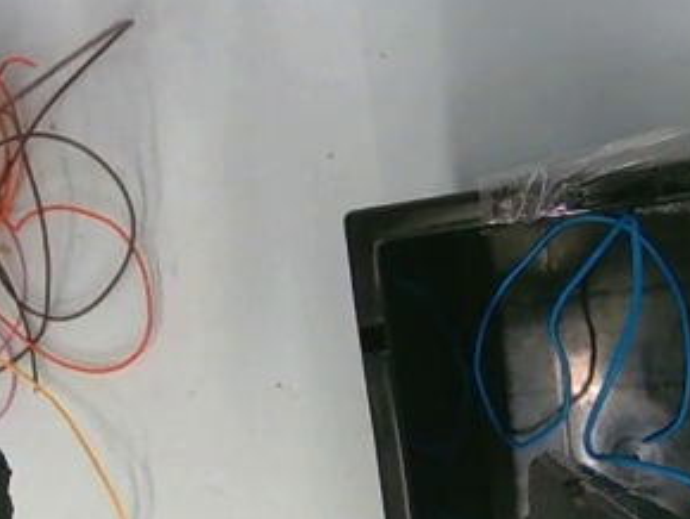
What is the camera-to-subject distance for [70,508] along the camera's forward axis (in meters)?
0.394

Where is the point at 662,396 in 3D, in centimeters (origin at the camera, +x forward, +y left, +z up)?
(29.8, -10.0, -4.4)

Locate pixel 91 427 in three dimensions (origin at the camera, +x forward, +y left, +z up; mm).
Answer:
(386, 108, -72)

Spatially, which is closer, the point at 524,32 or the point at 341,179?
the point at 524,32

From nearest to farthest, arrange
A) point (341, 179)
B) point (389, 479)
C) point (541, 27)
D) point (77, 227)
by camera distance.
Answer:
point (389, 479) < point (541, 27) < point (341, 179) < point (77, 227)

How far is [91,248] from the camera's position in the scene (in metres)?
0.380

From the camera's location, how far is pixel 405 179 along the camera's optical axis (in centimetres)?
32.8

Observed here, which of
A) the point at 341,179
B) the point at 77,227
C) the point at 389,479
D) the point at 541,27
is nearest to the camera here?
the point at 389,479

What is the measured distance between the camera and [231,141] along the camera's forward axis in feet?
1.155

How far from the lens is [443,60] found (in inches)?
12.61

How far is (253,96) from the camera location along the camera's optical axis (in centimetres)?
34.7

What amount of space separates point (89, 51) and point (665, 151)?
239 millimetres

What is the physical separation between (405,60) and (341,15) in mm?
29

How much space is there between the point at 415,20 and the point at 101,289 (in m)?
0.164

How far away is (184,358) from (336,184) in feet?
0.308

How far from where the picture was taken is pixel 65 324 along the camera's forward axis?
388 mm

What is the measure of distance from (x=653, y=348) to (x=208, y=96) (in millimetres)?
182

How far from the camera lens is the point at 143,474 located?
37.8 cm

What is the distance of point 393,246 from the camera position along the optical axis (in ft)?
0.814

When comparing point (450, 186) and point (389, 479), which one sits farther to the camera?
point (450, 186)

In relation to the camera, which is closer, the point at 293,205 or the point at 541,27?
the point at 541,27

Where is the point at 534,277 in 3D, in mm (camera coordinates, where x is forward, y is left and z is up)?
(311, -61, -6)

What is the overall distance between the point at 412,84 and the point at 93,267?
5.93 inches
